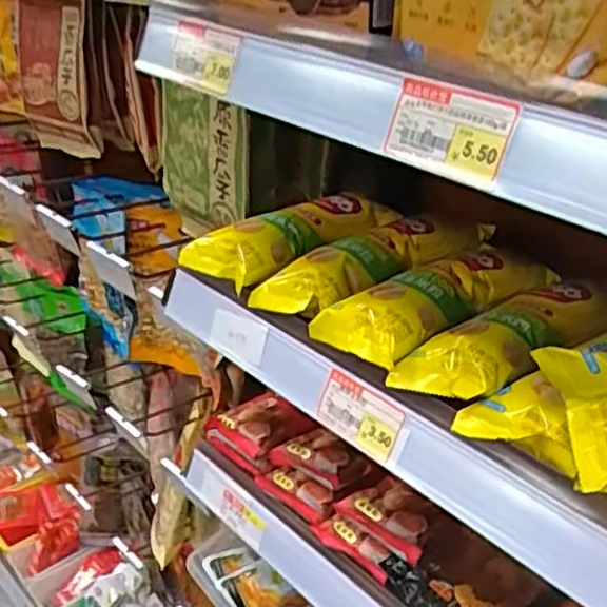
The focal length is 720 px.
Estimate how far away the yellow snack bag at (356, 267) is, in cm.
58.2
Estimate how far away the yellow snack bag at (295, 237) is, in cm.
60.6
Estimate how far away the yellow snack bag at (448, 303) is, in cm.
53.5
